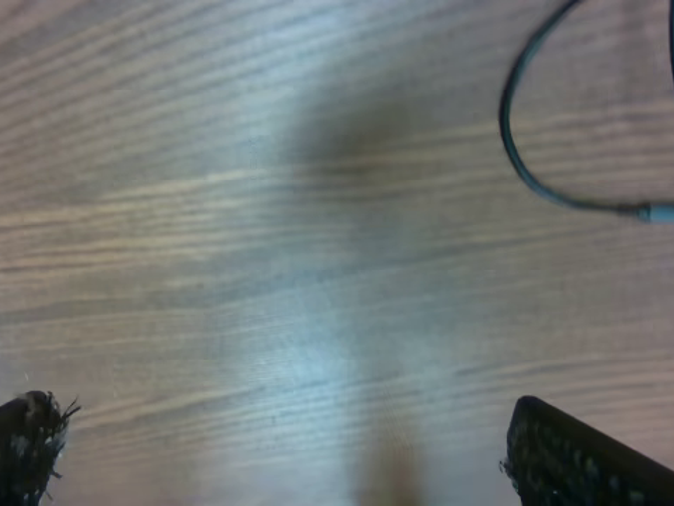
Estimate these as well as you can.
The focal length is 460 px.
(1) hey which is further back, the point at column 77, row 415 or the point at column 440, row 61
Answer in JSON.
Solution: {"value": "point at column 77, row 415"}
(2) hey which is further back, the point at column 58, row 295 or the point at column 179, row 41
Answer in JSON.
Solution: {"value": "point at column 58, row 295"}
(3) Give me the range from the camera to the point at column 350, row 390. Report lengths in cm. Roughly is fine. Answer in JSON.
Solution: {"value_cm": 34}
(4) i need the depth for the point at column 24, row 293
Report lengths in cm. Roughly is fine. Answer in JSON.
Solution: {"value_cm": 31}
